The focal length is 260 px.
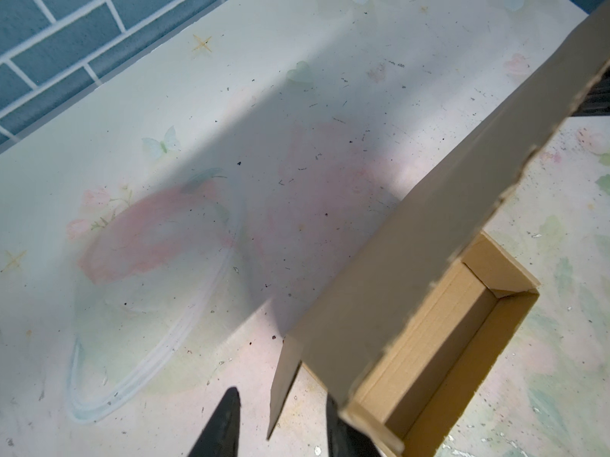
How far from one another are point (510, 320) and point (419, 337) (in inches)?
3.34

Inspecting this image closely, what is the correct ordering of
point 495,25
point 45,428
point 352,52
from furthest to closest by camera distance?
point 495,25 → point 352,52 → point 45,428

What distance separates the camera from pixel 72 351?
0.757ft

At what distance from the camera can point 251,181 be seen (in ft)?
1.007

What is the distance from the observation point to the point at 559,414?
274mm

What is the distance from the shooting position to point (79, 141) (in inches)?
11.63

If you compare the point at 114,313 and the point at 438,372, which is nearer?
the point at 114,313

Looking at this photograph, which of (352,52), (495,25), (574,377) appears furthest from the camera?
(495,25)

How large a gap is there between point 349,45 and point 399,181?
0.197 meters

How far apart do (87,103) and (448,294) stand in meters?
0.480

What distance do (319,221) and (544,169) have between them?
0.960ft

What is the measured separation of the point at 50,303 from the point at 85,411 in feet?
0.361

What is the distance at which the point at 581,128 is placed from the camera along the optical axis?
38.3cm

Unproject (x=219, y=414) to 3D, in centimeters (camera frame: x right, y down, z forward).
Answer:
(-2.7, 5.4, 7.3)

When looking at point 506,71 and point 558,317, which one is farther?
point 506,71

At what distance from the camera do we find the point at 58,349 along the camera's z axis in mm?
230

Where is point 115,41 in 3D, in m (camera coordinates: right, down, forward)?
(-0.249, -0.229, 0.333)

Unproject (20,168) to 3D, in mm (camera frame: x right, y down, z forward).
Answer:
(-336, -67, 277)

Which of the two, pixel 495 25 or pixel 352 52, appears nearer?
pixel 352 52

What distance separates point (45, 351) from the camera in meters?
0.227

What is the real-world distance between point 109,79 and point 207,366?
1.188ft

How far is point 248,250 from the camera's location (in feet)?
0.927

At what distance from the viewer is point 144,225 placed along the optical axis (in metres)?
0.276
